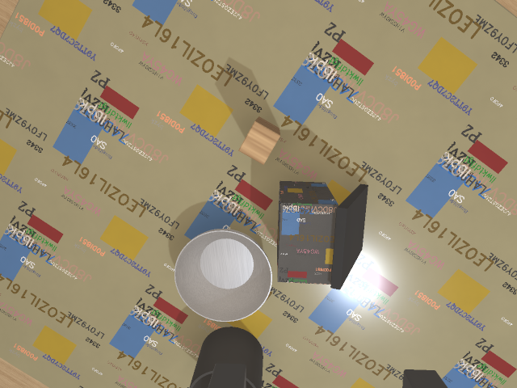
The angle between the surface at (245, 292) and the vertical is 44°.
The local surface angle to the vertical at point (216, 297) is 43°.
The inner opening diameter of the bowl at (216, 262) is 11.8 cm.
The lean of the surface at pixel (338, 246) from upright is 69°.
